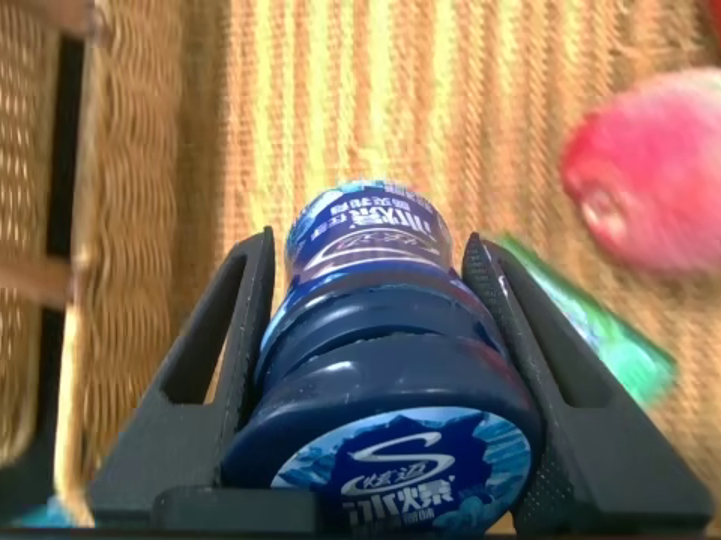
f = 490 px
Question: Quick one: depth of point column 549, row 177? A rough figure will do. Write numbers in words.
Answer: twenty-three centimetres

Question: What margin of depth does point column 71, row 153 have over point column 493, row 216? A rough figure will do. Write numbers in words.
Answer: four centimetres

Question: How far away from the viewer does point column 521, row 93 sit? A rough figure will do. Write numbers in words.
Answer: twenty-three centimetres

Question: i need the depth for point column 253, row 86
A rough figure will do. Write numbers in words.
Answer: twenty-five centimetres

Question: Determine the distance from point column 379, row 68 to point column 521, row 93. A rough figure will do. Write numbers in words.
Answer: seven centimetres

Question: Looking at this photo, what's the depth of point column 379, row 68? A rough figure will do. Write numbers in words.
Answer: twenty-five centimetres

Question: What is the direct line distance between point column 549, row 177 and point column 640, row 293? A rough figure will do. Write numbers in words.
Answer: six centimetres

Question: Say the depth of point column 640, row 293. A rough figure will do. Write numbers in words.
Answer: twenty-two centimetres

